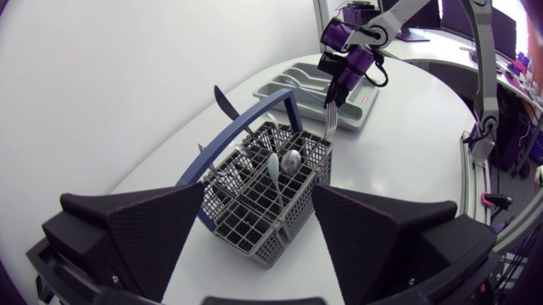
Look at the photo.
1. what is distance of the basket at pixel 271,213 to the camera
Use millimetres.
232 mm.
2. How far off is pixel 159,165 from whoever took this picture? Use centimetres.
55 cm.
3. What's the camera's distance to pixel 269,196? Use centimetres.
26 cm.
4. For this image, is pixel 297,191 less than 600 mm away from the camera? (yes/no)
Yes.
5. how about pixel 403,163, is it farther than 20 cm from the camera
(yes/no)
Yes.
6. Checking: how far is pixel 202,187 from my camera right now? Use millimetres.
104 mm.
